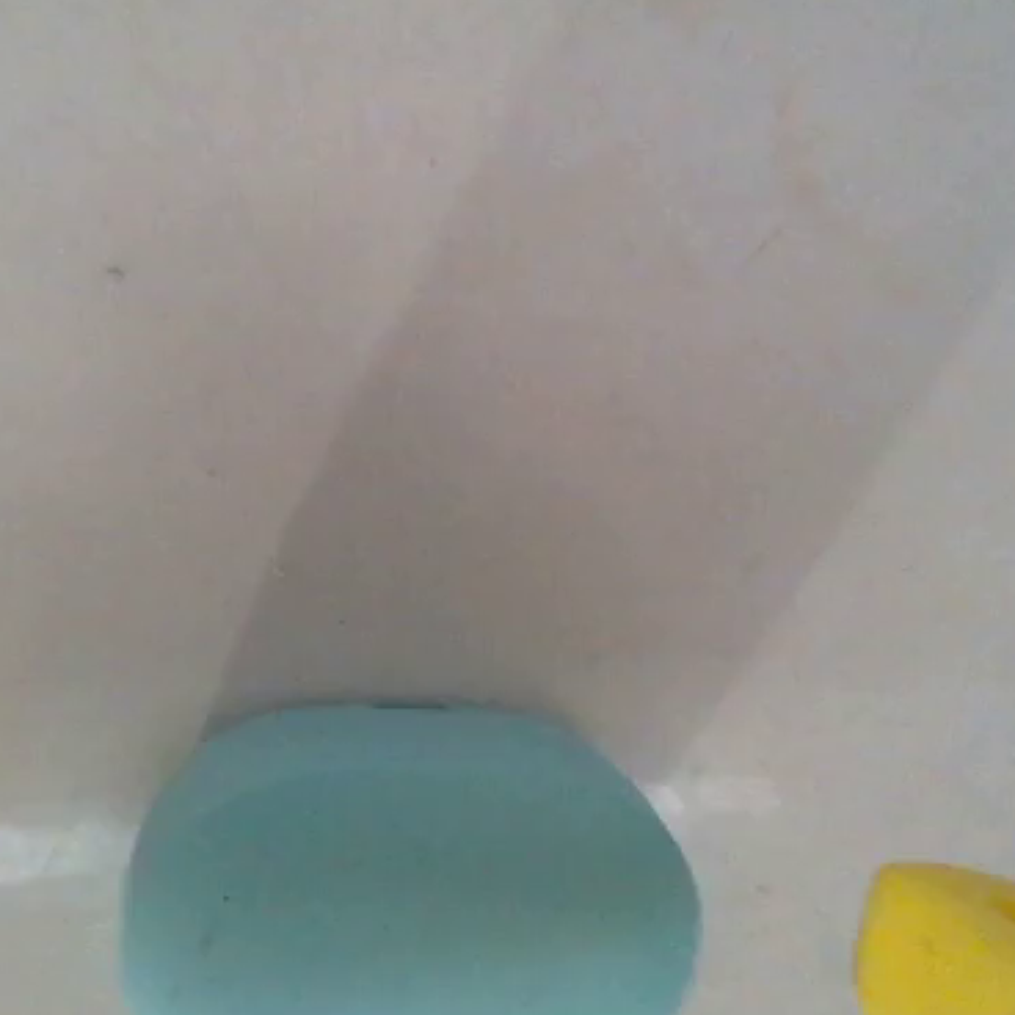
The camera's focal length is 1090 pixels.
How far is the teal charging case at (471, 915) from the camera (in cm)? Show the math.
True span ≈ 5.9 cm
Edge pixels: (119, 915), (699, 915)
Apparent span = 699 - 119 = 580 px
Distance = focal length · true span / apparent span = 1090 · 5.9 / 580 = 11.1 cm
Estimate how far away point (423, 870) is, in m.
0.105
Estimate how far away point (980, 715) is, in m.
0.139
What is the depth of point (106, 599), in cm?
12.0
